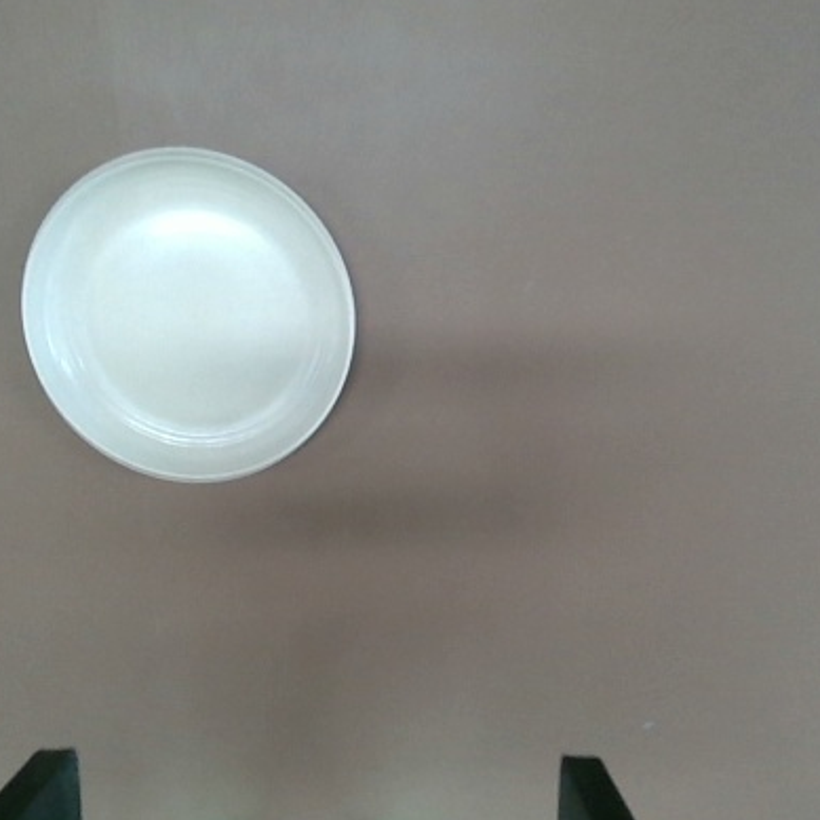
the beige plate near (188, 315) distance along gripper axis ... 35.9 cm
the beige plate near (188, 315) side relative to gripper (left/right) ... left
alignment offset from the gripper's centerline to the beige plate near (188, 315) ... left 10.5 cm and up 11.9 cm
